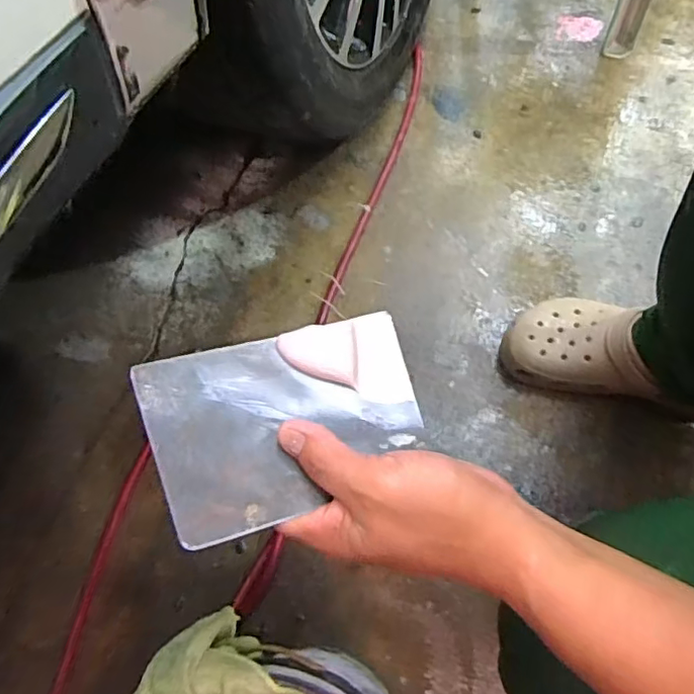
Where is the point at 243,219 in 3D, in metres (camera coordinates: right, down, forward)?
(-0.142, -0.183, 0.815)

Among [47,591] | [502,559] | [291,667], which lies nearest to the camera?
[502,559]

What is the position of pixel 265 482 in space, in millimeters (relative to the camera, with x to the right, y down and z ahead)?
(-38, 65, 293)

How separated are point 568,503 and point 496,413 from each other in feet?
0.42

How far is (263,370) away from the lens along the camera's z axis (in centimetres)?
32.0

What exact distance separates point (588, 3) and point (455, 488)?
0.98 meters

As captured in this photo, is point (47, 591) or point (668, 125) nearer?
point (47, 591)

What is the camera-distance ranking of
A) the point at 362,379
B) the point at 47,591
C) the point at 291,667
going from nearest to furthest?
the point at 362,379, the point at 291,667, the point at 47,591

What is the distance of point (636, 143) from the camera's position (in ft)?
2.62

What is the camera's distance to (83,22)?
283 millimetres

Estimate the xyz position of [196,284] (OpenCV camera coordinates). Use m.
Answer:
(-0.197, -0.086, 0.787)

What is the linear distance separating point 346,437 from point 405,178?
1.955 feet

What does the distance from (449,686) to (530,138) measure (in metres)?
0.71

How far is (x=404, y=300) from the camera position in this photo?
2.478ft

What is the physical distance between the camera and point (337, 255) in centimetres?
78.7

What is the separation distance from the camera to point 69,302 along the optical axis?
796mm

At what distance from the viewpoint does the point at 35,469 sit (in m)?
0.72

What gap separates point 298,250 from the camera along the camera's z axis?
0.79m

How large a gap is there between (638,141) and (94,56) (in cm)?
77.4

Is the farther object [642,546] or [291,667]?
[291,667]

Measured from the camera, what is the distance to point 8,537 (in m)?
0.69

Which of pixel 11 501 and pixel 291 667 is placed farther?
pixel 11 501

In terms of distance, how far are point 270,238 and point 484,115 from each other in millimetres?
375
